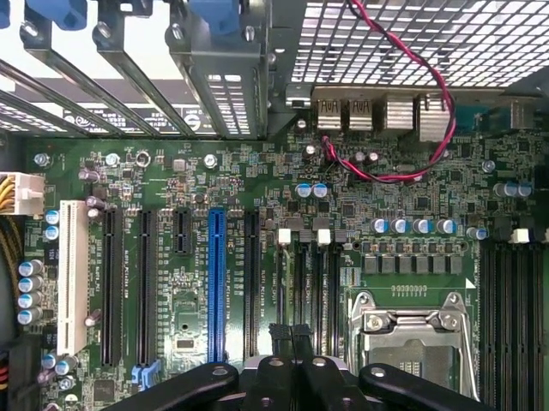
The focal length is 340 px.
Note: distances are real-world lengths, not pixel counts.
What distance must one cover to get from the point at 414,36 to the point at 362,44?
0.061 ft

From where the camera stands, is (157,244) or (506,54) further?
(157,244)

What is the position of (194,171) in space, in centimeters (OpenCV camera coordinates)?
(-4.8, -2.3, 20.3)

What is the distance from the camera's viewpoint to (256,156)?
20.4 centimetres

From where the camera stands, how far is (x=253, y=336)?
20.0 centimetres

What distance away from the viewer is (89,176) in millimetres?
192

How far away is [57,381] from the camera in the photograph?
198 millimetres

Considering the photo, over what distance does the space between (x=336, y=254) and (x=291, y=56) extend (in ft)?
0.367

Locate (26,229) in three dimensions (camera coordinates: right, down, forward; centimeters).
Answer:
(-14.7, 1.2, 19.9)

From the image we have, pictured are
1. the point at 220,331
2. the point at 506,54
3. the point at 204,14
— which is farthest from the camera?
the point at 220,331

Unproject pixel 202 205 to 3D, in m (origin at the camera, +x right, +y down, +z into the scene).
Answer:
(-0.042, -0.003, 0.203)

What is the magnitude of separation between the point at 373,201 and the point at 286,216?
54 millimetres

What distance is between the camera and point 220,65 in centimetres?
10.2

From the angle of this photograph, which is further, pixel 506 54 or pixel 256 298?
pixel 256 298

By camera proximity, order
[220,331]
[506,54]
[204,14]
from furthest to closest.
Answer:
[220,331] > [506,54] > [204,14]

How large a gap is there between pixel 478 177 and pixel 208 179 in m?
0.166

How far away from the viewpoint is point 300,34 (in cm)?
12.1

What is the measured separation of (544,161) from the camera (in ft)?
0.690

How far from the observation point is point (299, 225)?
0.199m

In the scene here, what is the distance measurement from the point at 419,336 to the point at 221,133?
0.164 m

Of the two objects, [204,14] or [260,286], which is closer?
[204,14]

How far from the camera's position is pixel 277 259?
0.202m

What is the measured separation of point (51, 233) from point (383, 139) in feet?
0.664
